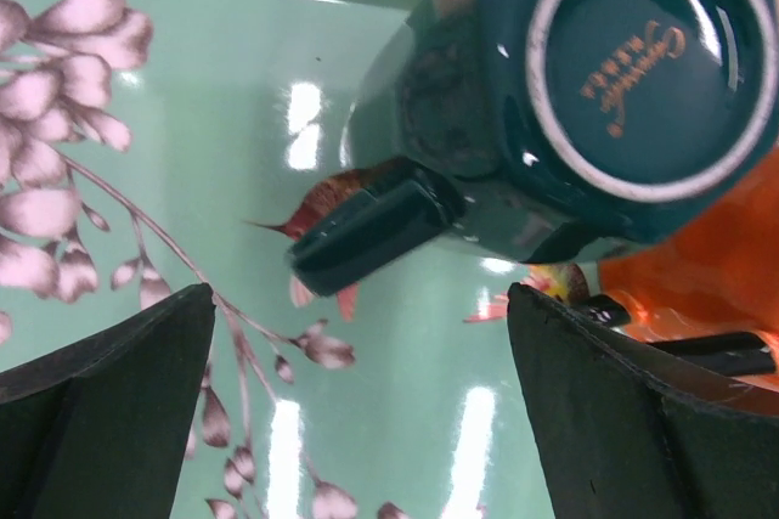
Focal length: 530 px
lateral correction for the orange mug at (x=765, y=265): right
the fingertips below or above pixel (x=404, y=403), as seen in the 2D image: above
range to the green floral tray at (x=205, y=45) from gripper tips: 11.5 centimeters
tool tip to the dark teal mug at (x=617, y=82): 9.0 centimeters
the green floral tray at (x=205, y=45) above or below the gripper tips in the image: above
